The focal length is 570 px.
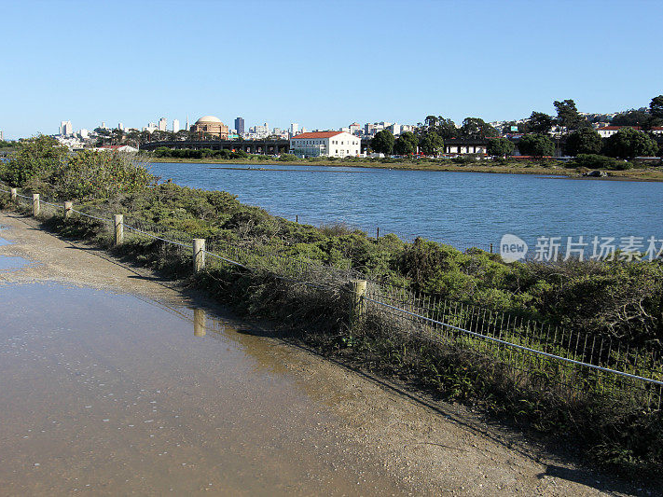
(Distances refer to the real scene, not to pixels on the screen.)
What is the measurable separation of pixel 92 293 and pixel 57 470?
22.6 ft

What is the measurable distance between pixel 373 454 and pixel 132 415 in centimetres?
256

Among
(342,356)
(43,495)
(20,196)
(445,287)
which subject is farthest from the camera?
(20,196)

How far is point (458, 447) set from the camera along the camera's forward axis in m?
5.46

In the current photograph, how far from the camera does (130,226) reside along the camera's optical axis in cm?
1637

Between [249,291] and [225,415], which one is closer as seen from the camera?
[225,415]

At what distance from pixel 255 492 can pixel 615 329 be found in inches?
181

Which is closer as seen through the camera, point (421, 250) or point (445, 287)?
point (445, 287)

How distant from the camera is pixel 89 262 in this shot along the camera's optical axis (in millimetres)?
14370

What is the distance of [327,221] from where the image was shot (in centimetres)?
3350

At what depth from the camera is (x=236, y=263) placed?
10484 mm

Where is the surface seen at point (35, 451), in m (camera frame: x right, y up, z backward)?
(-2.69, -1.85, -5.17)

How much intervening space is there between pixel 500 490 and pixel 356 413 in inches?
71.5

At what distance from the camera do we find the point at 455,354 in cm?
676

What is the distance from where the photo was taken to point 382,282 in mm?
10098

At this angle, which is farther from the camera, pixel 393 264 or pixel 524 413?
pixel 393 264

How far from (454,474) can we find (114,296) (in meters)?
8.19

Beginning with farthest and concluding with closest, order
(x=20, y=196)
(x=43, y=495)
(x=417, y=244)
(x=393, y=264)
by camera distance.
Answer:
(x=20, y=196), (x=417, y=244), (x=393, y=264), (x=43, y=495)

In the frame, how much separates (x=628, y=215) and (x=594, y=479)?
173 ft

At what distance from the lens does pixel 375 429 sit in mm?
5803

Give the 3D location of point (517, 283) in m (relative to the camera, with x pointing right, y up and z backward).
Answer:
(3.38, -0.63, -10.28)

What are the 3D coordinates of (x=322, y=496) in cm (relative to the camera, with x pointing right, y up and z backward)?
(-8, -204, -466)

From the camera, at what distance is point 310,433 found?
573 centimetres
